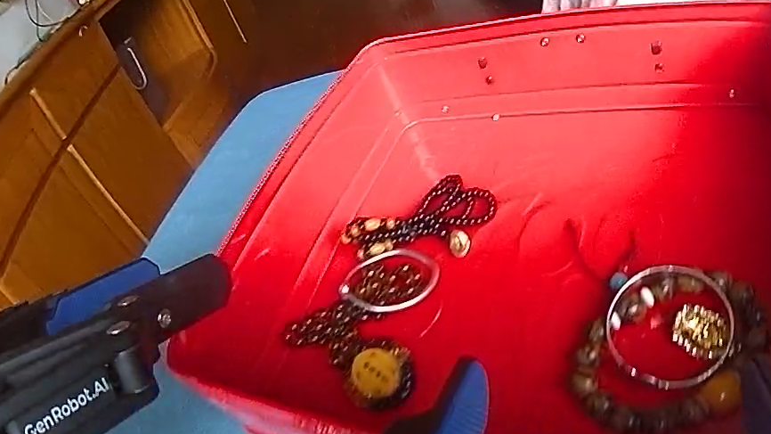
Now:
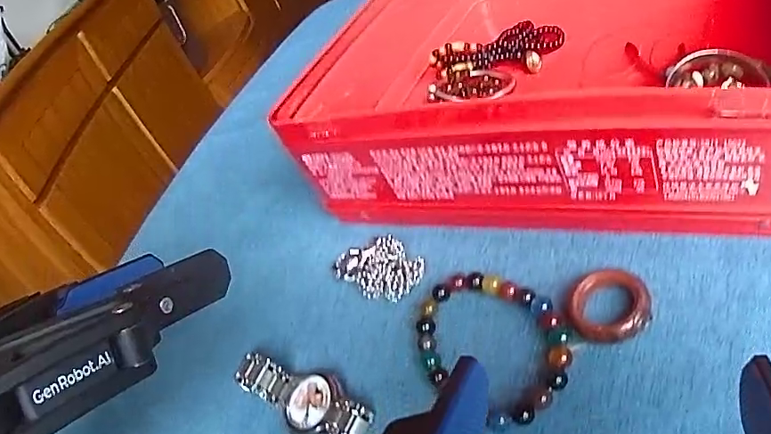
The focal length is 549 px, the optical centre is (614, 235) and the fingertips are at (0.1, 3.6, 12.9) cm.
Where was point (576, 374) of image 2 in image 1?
out of view
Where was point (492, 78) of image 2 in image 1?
[413, 267]
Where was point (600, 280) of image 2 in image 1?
out of view
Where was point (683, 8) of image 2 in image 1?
[640, 154]
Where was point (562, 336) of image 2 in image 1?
out of view
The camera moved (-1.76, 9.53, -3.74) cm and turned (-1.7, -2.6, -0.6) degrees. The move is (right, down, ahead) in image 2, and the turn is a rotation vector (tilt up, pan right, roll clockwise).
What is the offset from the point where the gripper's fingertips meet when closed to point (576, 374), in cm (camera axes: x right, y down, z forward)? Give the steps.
In image 1: out of view, so can't triangulate
Depth ≈ 18.0 cm
Right of the camera ≈ -1.3 cm
Down from the camera ≈ 4.7 cm
Offset = (right, down, depth) − fingertips = (-1.3, 4.7, 18.0) − (0.1, 3.6, 12.9) = (-1.4, 1.1, 5.1) cm
Would closing now pinch that exact spot? no
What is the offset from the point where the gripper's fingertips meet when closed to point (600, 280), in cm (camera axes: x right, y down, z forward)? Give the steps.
In image 1: out of view, so can't triangulate
Depth ≈ 19.5 cm
Right of the camera = (x − centre x) × depth ÷ focal length = (600 − 614) × 19.5 ÷ 549 = -0.5 cm
Down from the camera = (y − centre y) × depth ÷ focal length = (280 − 235) × 19.5 ÷ 549 = 1.6 cm
Offset = (right, down, depth) − fingertips = (-0.5, 1.6, 19.5) − (0.1, 3.6, 12.9) = (-0.6, -2.0, 6.6) cm
Would closing now pinch that exact spot? no
